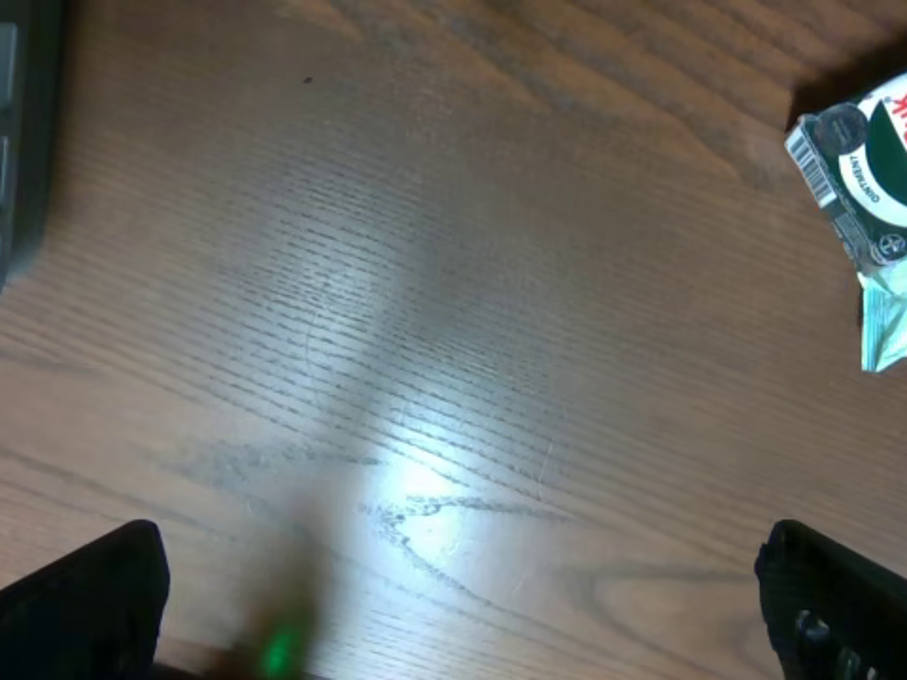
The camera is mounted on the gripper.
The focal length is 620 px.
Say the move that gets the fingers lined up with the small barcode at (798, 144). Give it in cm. right 13.1 centimeters and up 3.8 centimeters
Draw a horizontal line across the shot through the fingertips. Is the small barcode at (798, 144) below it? no
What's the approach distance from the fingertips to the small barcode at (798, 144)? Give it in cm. 17.1 centimeters
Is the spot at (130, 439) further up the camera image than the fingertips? yes
